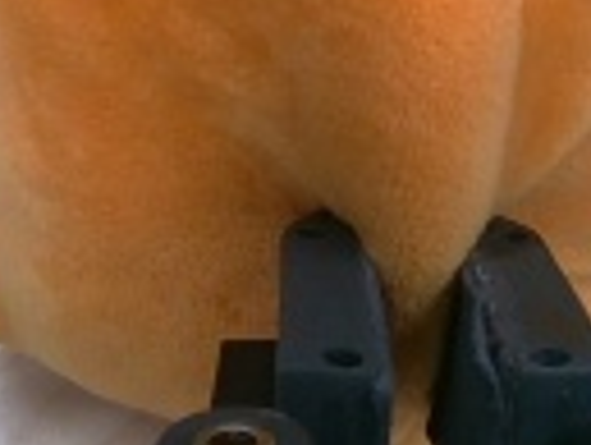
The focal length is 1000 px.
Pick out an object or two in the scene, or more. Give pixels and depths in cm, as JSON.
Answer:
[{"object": "orange plush toy", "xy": [451, 16], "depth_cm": 8.2}]

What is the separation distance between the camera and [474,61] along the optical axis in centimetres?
8.4

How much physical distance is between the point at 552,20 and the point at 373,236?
27mm

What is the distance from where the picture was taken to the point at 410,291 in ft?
0.314

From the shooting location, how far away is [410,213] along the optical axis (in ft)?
0.302

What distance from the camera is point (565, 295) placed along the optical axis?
0.087m

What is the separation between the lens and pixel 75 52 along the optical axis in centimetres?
9.4

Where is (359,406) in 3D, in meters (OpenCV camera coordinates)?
(0.005, 0.014, 0.076)

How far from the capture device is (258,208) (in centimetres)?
9.9

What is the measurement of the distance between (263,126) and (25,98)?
0.024 m

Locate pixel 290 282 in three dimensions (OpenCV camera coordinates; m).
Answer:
(0.000, 0.005, 0.089)

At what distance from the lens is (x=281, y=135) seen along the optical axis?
0.094 m

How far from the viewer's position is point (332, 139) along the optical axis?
0.091 metres
